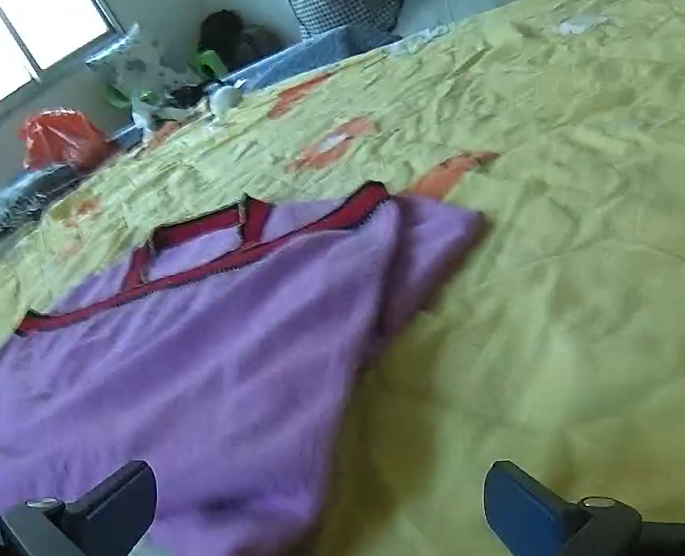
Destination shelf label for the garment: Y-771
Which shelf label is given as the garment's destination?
The garment's destination shelf label is Y-771.
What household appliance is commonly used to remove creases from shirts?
An iron
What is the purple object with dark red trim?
A piece of clothing
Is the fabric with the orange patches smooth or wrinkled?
It is wrinkled.
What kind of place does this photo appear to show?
A bedroom, on top of a bed
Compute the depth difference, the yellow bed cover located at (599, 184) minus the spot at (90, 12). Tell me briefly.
Close to -237.8 cm.
